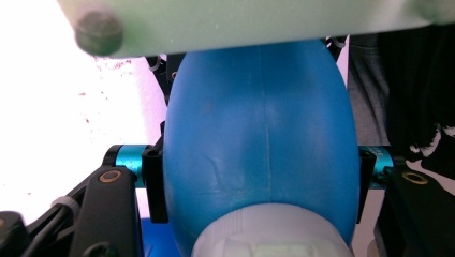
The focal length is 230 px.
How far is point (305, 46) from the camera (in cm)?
7.0
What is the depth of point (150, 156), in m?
0.087
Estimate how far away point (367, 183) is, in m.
0.084
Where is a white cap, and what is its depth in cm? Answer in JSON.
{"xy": [267, 229], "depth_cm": 5.3}
